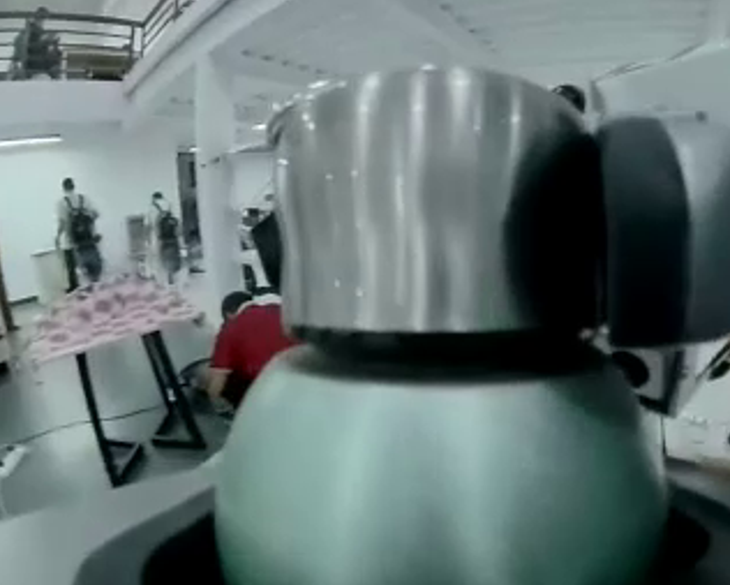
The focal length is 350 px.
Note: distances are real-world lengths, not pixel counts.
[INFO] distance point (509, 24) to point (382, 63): 1.60 m
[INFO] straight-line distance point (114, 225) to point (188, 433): 5.30 m
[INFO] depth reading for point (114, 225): 5.47 m
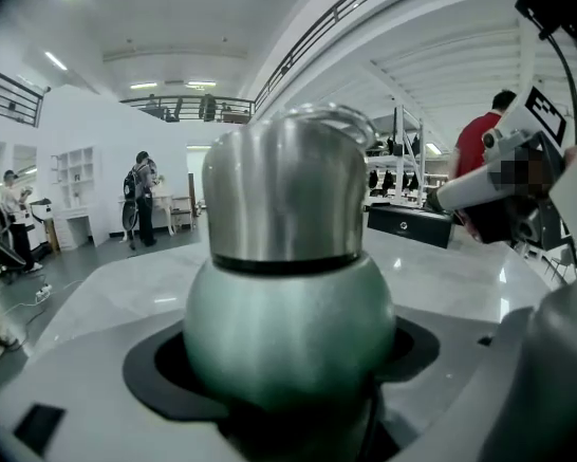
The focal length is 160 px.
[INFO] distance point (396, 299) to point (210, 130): 5.80 m
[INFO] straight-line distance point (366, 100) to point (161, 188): 4.58 m
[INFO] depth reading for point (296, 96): 2.28 m
